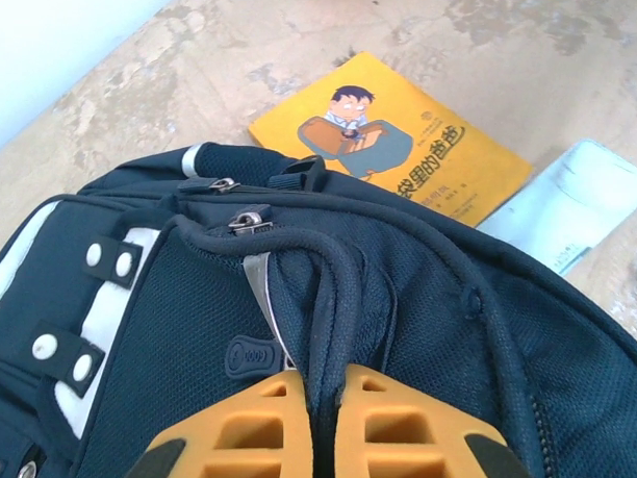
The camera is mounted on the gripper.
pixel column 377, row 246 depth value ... 12.9 centimetres
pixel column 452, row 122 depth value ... 35.0 centimetres
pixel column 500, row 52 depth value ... 41.2 centimetres
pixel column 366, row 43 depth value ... 44.1 centimetres
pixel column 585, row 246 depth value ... 28.3 centimetres
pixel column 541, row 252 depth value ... 28.4 centimetres
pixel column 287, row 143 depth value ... 36.9 centimetres
